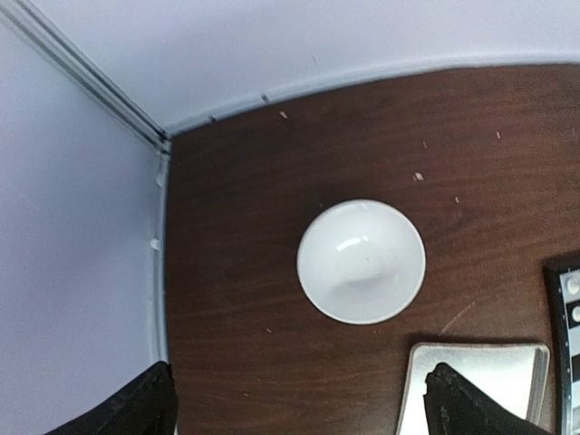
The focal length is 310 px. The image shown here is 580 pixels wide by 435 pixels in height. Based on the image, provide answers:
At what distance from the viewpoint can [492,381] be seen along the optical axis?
10.27 inches

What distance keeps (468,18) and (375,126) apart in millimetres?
233

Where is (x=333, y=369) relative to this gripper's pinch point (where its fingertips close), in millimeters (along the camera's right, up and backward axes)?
(38, -105, -218)

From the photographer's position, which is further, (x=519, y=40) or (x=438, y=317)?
(x=519, y=40)

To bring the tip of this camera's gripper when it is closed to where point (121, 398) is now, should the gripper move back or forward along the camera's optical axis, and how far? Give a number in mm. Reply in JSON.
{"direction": "back", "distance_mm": 28}

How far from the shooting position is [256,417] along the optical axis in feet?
1.023

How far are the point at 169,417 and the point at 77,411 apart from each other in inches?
11.17

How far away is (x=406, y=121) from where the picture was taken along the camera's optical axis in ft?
1.260

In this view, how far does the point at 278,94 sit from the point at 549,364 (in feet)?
1.745

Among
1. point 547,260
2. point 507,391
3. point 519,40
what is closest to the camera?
point 507,391

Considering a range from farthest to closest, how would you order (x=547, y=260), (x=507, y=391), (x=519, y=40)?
1. (x=519, y=40)
2. (x=547, y=260)
3. (x=507, y=391)

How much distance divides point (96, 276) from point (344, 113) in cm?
40.2

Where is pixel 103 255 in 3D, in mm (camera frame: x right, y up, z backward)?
(-259, -38, -350)

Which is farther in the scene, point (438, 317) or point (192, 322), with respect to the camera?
point (192, 322)

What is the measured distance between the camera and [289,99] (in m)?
0.445

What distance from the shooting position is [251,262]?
375 mm

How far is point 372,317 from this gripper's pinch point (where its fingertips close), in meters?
0.182

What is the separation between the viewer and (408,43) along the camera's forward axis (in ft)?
1.258

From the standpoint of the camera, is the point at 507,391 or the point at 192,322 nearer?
the point at 507,391

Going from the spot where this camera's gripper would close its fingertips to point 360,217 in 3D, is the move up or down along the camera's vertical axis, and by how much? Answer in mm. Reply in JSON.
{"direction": "up", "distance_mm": 61}

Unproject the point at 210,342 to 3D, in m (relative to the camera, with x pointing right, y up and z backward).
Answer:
(-0.110, -0.145, -0.355)

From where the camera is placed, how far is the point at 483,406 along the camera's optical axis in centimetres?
6.0

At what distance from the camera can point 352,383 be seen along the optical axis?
0.301 meters

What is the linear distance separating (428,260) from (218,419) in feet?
1.041

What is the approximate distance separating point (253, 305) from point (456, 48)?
487 millimetres

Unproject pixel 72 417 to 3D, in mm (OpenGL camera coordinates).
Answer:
(-244, -207, -224)

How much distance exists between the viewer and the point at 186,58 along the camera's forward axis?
1.232ft
